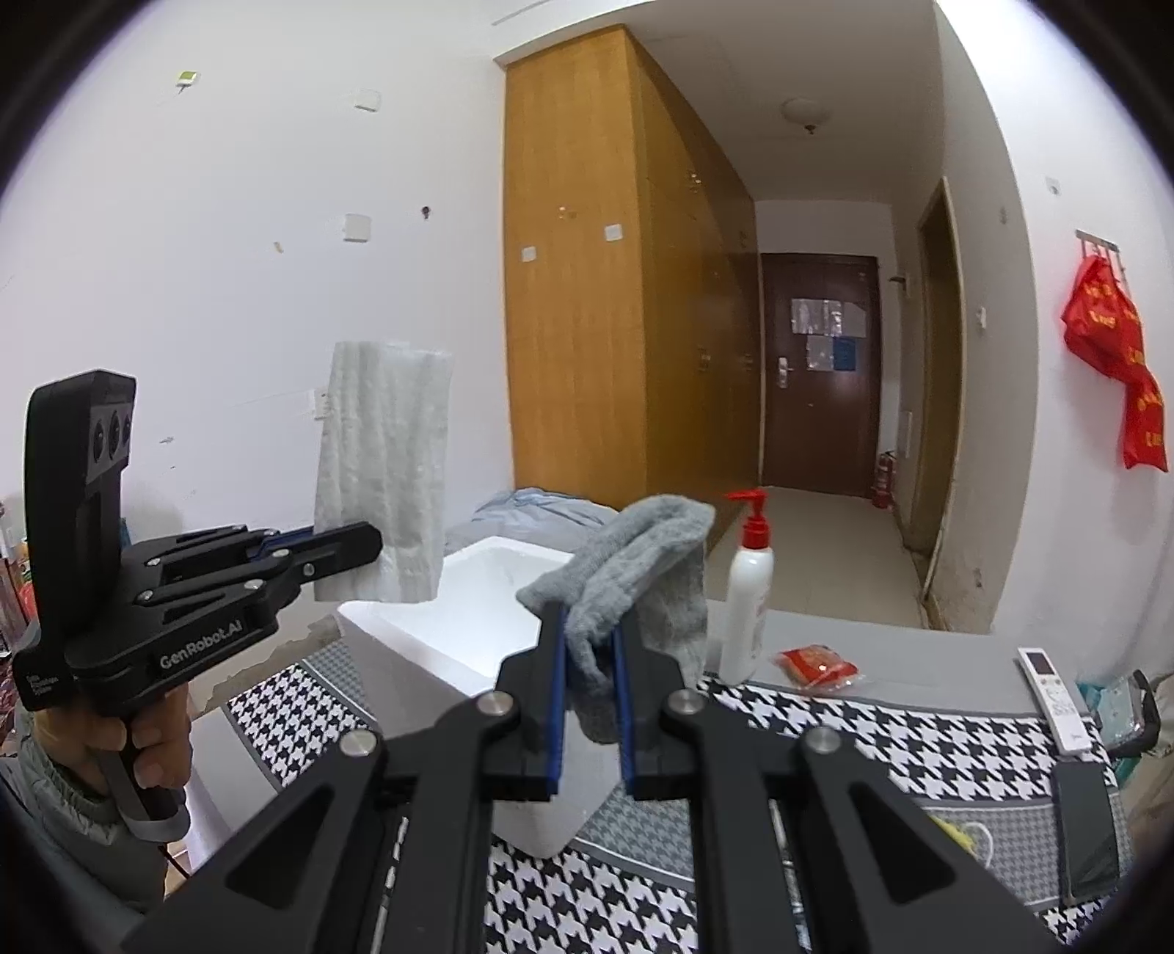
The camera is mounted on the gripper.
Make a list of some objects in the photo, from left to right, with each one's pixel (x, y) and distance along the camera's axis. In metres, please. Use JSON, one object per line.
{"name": "white plastic basin", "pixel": [414, 662], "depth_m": 0.228}
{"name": "wooden wardrobe", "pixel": [630, 255], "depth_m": 1.349}
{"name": "white pump bottle", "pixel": [751, 570], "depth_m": 0.390}
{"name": "red snack packet", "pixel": [810, 666], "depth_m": 0.401}
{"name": "brown door", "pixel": [822, 321], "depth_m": 3.155}
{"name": "red fire extinguisher", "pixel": [882, 491], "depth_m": 3.052}
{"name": "brown door", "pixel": [943, 357], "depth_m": 1.873}

